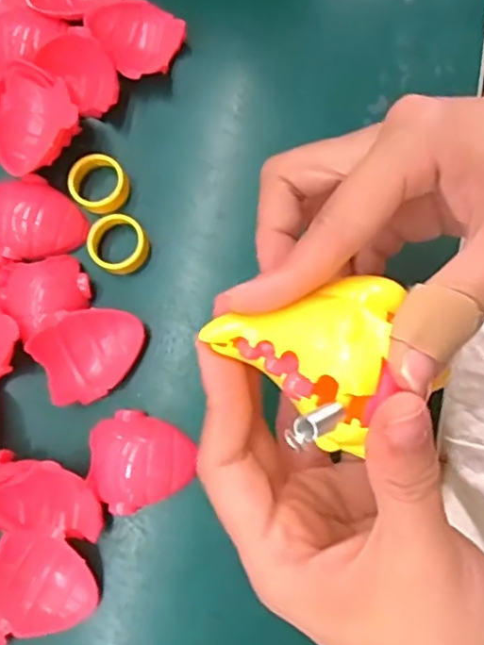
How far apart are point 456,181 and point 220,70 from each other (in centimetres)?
17.1

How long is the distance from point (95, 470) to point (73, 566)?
3.6 cm

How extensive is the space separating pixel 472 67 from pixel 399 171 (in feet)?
0.49

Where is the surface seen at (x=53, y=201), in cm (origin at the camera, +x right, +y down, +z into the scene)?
(-8.6, -5.6, 28.3)

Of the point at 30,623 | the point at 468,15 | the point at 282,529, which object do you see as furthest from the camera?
the point at 468,15

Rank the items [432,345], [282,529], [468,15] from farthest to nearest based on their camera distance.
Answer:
[468,15], [282,529], [432,345]

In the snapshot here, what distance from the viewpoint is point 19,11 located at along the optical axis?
0.29 m

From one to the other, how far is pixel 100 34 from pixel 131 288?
0.396 ft

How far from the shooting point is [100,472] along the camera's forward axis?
265 millimetres

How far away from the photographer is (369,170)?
178 millimetres

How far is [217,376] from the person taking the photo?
0.19 m

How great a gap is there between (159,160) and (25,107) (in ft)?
0.21

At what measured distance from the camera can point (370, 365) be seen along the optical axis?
17.1 centimetres

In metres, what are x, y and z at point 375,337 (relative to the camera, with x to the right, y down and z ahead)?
(0.037, 0.004, 0.173)

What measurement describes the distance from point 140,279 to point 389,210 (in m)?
0.15

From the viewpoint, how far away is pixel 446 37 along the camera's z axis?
28.5 cm

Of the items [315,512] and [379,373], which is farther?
[315,512]

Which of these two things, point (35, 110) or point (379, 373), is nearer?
point (379, 373)

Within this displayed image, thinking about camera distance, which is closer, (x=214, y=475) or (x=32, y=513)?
(x=214, y=475)

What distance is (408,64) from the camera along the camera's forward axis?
0.935 feet

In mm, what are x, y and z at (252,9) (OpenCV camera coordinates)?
(5, -157, 300)

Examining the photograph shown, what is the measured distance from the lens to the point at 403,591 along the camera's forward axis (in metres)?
0.18

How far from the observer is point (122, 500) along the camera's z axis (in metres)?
0.26
